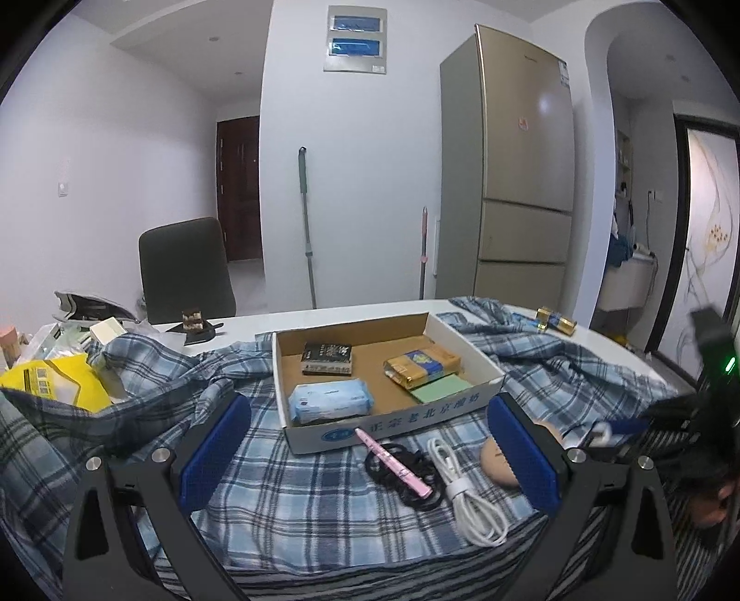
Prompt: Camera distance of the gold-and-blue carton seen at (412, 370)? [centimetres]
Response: About 33.2cm from the camera.

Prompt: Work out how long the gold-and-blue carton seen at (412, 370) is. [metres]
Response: About 0.090m.

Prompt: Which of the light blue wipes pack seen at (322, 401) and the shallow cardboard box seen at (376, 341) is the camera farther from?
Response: The shallow cardboard box is further away.

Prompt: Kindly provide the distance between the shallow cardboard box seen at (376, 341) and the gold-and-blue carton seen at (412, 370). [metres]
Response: I'd say 0.111m.

